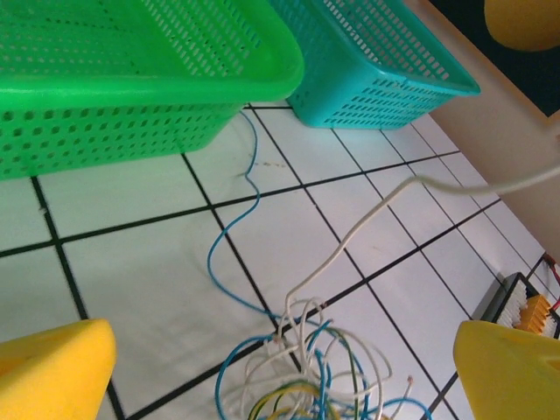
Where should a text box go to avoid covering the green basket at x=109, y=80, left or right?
right
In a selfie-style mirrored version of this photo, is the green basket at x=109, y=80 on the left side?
no
